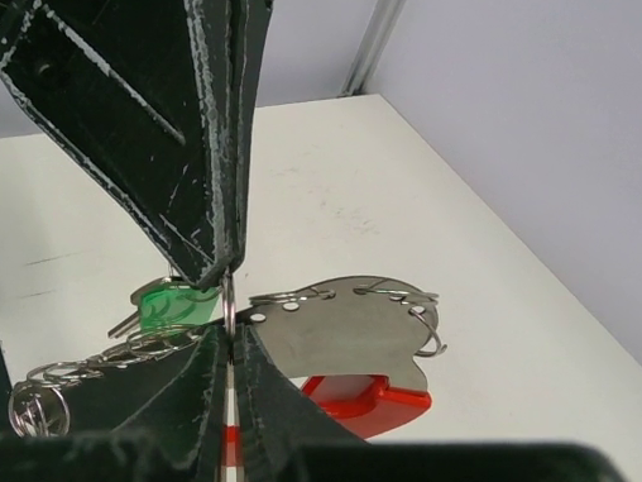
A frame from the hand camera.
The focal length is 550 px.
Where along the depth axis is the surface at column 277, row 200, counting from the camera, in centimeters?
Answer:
73.2 cm.
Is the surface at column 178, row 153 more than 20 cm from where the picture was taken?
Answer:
No.
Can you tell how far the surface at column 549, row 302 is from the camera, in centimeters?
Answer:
77.3 cm.
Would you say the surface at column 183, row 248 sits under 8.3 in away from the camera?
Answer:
Yes.
